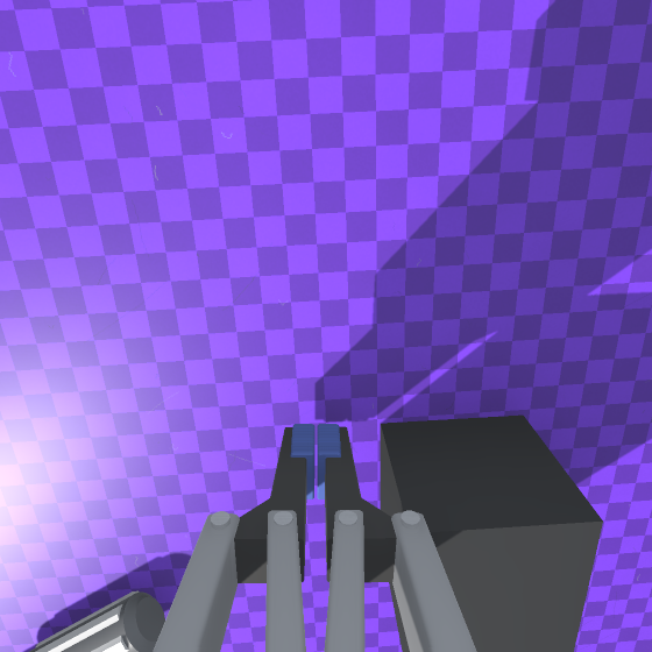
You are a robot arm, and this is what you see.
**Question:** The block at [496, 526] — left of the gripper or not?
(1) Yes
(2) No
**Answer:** 2

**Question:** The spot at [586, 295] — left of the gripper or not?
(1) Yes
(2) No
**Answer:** 2

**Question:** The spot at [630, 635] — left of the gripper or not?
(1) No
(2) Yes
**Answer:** 1

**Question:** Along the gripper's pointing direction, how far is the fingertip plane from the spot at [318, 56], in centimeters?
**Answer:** 1.2cm.

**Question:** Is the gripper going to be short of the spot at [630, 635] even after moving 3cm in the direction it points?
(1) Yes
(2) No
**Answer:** 2

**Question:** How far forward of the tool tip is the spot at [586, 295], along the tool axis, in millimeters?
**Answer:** 15mm.

